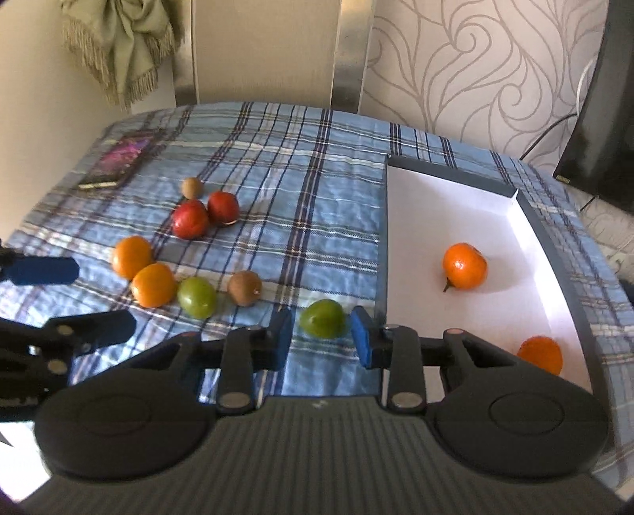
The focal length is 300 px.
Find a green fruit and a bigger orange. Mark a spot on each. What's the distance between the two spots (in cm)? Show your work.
Green fruit: at (322, 319), depth ≈ 17.6 cm
Bigger orange: at (465, 267), depth ≈ 20.1 cm
Offset in the image plane ≈ 11.0 cm
Depth offset = 20.1 − 17.6 = 2.5 cm
Distance = √(offset in the image plane² + depth offset²) = √(11.0² + 2.5²) = 11.3 cm
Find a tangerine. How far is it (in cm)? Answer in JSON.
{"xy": [540, 351], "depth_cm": 14.7}
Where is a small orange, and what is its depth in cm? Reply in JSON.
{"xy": [155, 283], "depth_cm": 18.0}
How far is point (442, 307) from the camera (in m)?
0.208
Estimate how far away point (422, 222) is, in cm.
28.0
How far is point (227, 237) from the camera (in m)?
0.249
